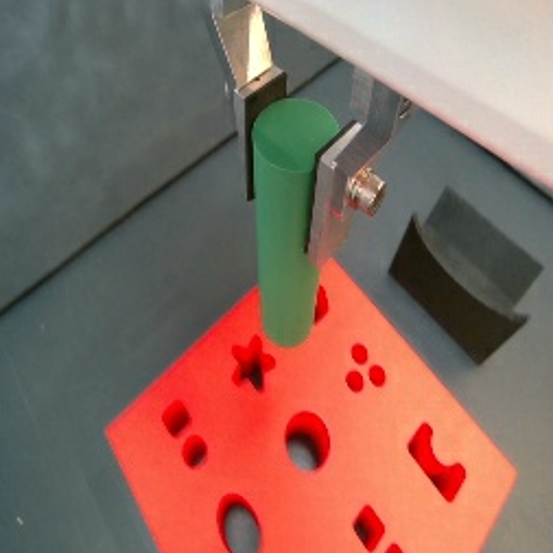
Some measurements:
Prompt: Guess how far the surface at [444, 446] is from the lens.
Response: Somewhere near 268mm.

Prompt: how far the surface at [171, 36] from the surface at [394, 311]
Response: Roughly 355mm in a straight line.

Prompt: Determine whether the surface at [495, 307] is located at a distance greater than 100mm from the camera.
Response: yes

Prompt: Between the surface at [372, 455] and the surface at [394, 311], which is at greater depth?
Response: The surface at [394, 311] is further away.

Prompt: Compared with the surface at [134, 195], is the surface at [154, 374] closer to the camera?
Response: yes

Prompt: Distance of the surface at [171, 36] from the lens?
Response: Depth: 407mm.

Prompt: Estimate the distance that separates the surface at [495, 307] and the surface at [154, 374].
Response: Straight line: 321mm.

